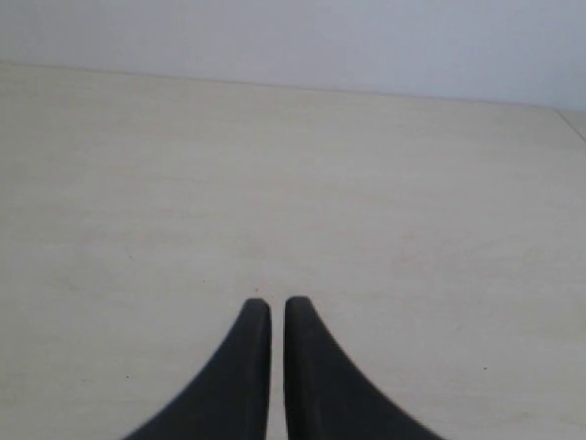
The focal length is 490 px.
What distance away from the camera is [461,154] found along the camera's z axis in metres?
0.556

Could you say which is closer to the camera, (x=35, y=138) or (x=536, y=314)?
(x=536, y=314)

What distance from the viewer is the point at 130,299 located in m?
0.346

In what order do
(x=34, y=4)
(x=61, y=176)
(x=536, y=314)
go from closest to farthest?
(x=536, y=314) → (x=61, y=176) → (x=34, y=4)

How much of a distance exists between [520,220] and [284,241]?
226 mm

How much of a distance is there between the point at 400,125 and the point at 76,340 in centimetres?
43.8

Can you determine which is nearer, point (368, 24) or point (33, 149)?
point (33, 149)

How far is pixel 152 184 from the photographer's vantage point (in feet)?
1.501

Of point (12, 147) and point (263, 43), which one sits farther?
point (263, 43)

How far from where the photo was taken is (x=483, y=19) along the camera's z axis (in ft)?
1.973

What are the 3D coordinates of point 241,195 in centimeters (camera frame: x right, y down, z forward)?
(-4.8, -2.3, 45.6)

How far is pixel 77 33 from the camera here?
61.8cm

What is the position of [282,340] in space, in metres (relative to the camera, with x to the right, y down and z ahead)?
(-0.007, 0.080, 0.332)

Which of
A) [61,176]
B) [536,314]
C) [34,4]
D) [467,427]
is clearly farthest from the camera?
[34,4]

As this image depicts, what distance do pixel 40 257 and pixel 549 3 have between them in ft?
2.009

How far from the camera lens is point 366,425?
6.9 centimetres

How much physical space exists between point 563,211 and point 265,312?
46.0 centimetres

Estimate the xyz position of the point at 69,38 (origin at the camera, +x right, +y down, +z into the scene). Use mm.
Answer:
(-287, -233, 621)

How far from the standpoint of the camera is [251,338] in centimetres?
9.6

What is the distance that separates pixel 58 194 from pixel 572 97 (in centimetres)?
64.4

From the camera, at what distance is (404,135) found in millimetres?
581

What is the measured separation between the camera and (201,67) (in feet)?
2.116

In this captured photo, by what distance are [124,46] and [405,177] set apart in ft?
1.307
